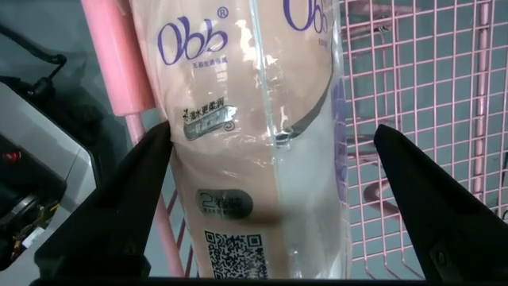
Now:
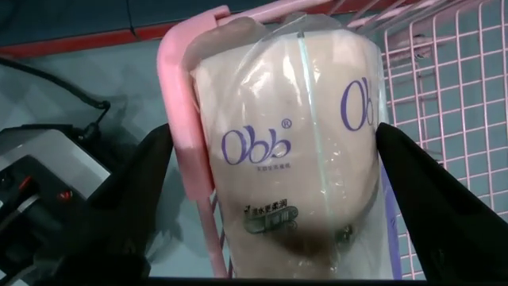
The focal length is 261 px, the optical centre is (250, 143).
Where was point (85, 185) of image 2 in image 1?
[35, 144]
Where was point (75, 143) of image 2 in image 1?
[25, 99]
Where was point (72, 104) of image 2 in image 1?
[20, 57]
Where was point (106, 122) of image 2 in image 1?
[62, 80]
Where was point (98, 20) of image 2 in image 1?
out of view
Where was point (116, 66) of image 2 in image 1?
[73, 17]
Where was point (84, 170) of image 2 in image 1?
[36, 129]
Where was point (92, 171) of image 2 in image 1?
[44, 129]
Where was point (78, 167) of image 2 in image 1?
[28, 125]
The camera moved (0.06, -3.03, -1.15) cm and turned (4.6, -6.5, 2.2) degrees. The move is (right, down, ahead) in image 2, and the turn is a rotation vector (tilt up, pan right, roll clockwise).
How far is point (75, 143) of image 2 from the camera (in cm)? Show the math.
In image 1: (25, 99)
Lens distortion: small
Without the rotation = (25, 99) rotated by (-4.6, 6.5, -2.2) degrees = (73, 130)
Disparity in y = 130 - 143 = -13 px
Pixels from centre = 130 - 143 = -13 px
Depth = (focal length × move down - pixels from centre × move ahead) / disparity = (261 × (-3.03) - (-13) × (-1.15)) / (-13) = (-790.83 - 14.95) / (-13) = -805.78 / (-13) = 62.0 cm
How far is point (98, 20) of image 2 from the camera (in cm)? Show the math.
In image 1: out of view, so can't triangulate
Estimated depth ≈ 71.8 cm
